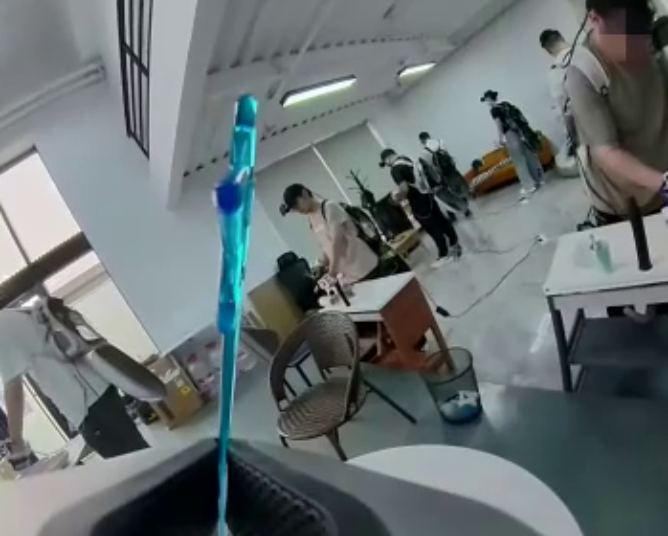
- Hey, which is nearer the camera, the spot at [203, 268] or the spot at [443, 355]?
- The spot at [443, 355]
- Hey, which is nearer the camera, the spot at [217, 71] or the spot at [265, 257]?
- The spot at [217, 71]
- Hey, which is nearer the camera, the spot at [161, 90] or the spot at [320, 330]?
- The spot at [320, 330]
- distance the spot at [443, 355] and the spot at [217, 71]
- 8.9 feet
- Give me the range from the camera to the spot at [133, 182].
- 11.0 feet
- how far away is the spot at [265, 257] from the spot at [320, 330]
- 9.9 feet
